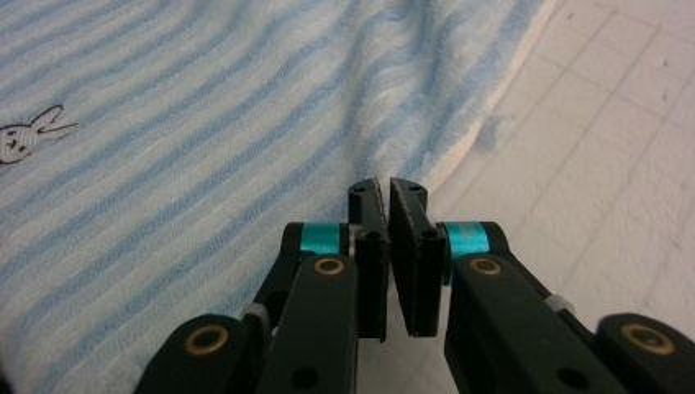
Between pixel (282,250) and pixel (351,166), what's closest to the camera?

Pixel (282,250).

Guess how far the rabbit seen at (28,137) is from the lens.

About 135 millimeters.

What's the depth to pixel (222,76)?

About 143 millimeters.

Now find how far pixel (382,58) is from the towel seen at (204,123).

About 77 millimeters.

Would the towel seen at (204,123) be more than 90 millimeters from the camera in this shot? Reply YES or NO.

YES.

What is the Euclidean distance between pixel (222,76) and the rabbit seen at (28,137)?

About 76 millimeters.

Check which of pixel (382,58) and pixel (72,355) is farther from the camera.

Pixel (382,58).

